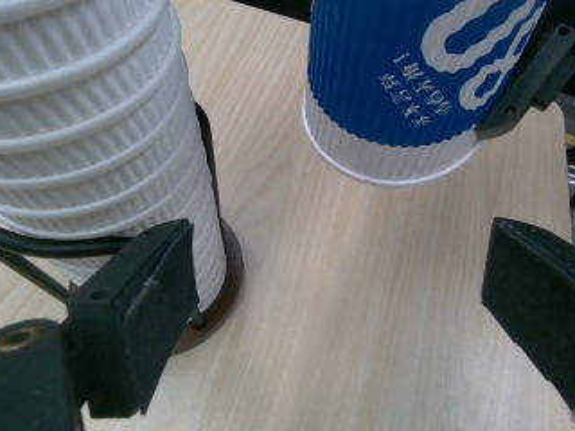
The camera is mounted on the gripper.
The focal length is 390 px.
The single blue cup at pixel (403,81) is how far from the camera (millimetres)? Answer in JSON.
Answer:
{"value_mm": 107}
Any idea how far the single blue cup at pixel (403,81) is from the spot at (378,176) (millimetres)? Answer in JSON.
Answer:
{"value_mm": 46}
What's the distance to the spot at (94,140) from the camera position (millimetres)? Answer in JSON.
Answer:
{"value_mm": 100}
From where this photo was taken, how far away is the spot at (335,318) (millimetres)? Answer in JSON.
Answer:
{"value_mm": 257}
Tell which is farther away: the spot at (378,176) or the spot at (405,106). Answer in JSON.
Answer:
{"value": "spot at (378,176)"}
Which is the more distant of the spot at (144,361) and the spot at (110,153)? Answer in JSON.
Answer:
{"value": "spot at (110,153)"}
How far does the spot at (171,90) lie from the point of view of this shot (millimetres)? Answer in JSON.
Answer:
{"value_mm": 115}
